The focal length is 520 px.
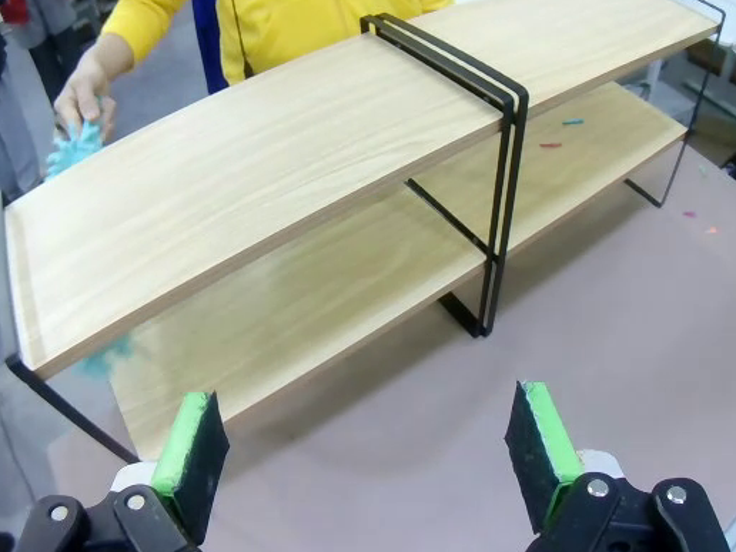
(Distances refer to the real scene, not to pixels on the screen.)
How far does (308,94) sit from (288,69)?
0.185 ft

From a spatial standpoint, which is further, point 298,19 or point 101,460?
point 298,19

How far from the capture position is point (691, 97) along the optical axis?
6.909ft

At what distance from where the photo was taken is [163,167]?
1.273ft

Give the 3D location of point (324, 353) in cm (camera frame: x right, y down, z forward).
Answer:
(-4.1, 7.3, 48.6)

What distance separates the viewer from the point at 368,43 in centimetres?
48.0

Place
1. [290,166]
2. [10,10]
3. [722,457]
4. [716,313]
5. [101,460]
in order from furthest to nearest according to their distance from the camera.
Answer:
[10,10], [716,313], [101,460], [722,457], [290,166]

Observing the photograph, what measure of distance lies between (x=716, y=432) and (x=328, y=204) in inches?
22.26

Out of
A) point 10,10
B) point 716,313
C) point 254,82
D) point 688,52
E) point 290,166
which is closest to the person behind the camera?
point 290,166

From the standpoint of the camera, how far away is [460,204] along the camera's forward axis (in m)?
0.583

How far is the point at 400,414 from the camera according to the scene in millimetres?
607

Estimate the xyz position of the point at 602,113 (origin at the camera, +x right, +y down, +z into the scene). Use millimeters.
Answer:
(338, -231, 665)

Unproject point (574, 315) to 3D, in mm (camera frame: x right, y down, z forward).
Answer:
(279, 55, 663)

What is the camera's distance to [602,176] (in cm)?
59.1

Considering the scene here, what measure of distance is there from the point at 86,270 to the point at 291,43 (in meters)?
0.524

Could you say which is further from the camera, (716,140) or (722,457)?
(716,140)

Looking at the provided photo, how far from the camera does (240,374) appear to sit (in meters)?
0.479

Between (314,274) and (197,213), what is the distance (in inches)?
8.12

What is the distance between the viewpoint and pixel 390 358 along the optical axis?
654 mm

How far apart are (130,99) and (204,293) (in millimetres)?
2768

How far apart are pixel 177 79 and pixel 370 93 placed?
2856 millimetres

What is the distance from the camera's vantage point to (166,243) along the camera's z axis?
0.338m

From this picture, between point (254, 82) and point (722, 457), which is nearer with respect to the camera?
point (254, 82)
